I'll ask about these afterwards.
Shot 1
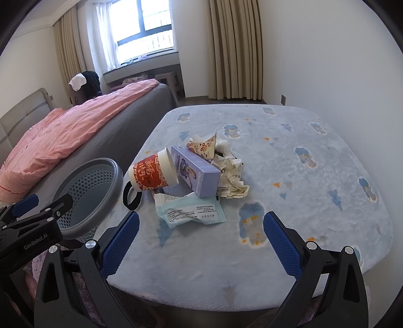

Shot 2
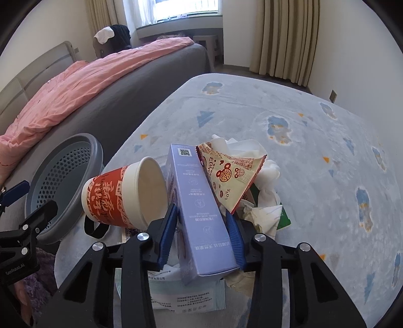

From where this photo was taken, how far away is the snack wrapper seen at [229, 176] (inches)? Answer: roughly 4.9 in
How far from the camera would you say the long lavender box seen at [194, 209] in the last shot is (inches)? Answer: roughly 4.5 in
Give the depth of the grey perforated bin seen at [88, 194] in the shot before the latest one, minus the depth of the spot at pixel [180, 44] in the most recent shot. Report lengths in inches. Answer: -10.6 in
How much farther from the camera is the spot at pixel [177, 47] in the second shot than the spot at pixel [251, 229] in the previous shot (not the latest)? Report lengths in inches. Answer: 17.7 in
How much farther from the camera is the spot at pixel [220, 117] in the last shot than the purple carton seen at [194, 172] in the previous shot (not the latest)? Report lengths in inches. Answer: 1.5 in
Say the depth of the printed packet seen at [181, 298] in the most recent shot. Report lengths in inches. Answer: roughly 3.9 in
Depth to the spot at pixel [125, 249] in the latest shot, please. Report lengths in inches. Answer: roughly 2.5 in
